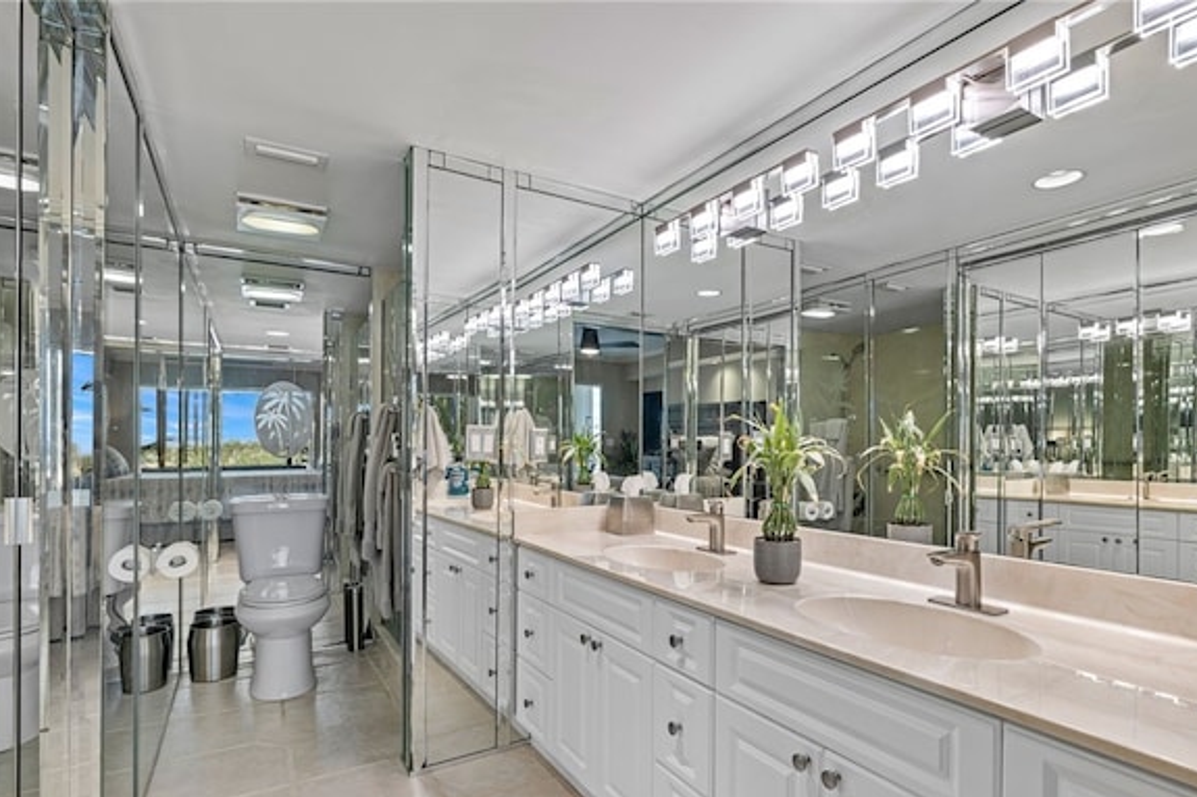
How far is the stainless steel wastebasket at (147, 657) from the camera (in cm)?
262.1
